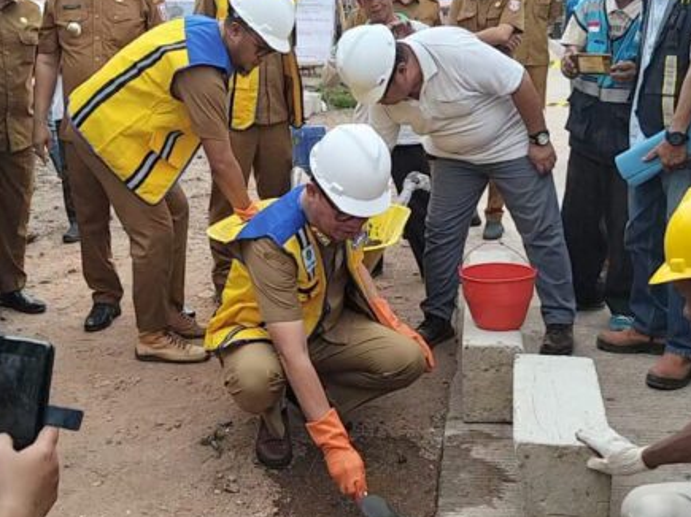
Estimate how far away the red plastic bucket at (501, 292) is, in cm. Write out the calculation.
Edge pixels: (462, 293), (533, 293)
True size ~ 28.3 cm
Size in pixels = 533 - 462 = 71 px
Focal length ~ 900 px
Distance from the camera = focal length * true size / size in pixels = 900 * 28.3 / 71 = 358.7 cm
